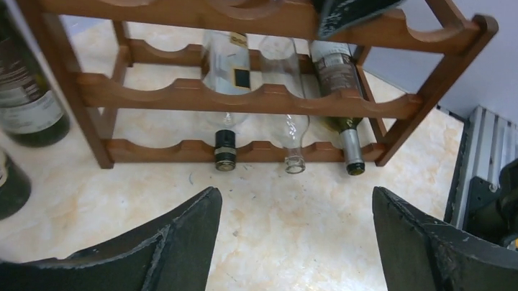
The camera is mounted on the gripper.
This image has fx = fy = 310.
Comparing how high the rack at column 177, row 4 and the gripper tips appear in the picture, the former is higher.
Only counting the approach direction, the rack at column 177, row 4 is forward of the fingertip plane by 18 cm.
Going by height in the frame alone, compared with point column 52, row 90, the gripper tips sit lower.
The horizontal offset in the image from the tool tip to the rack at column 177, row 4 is 10 cm to the left.
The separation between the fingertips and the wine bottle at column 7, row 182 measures 36 cm.
